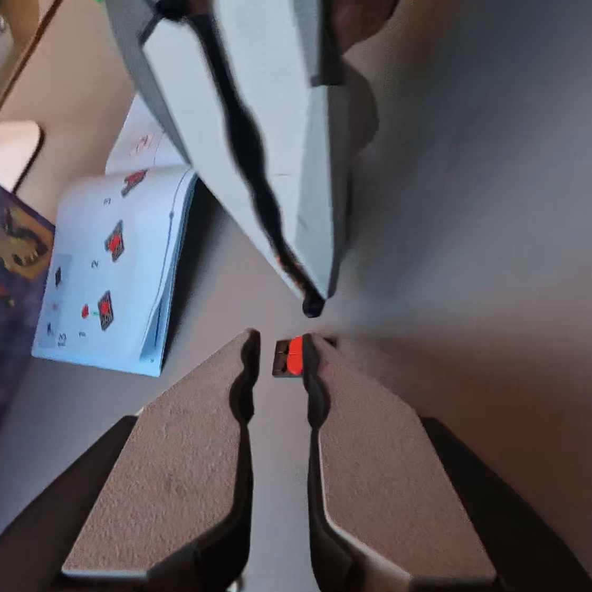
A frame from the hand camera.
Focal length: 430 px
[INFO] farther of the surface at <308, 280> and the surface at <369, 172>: the surface at <369, 172>
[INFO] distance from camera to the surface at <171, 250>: 21.4 cm
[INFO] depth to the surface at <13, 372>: 23.6 cm
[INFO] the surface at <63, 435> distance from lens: 20.7 cm
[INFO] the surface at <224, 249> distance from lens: 22.7 cm
